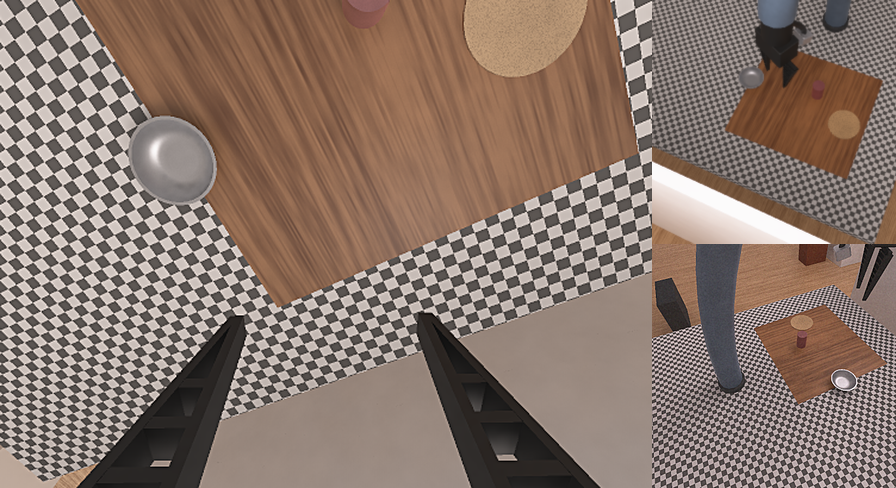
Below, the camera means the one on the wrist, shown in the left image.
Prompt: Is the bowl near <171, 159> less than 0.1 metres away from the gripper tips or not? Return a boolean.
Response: false

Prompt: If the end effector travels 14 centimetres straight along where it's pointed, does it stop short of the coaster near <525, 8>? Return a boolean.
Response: true

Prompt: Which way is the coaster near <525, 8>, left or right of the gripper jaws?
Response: right

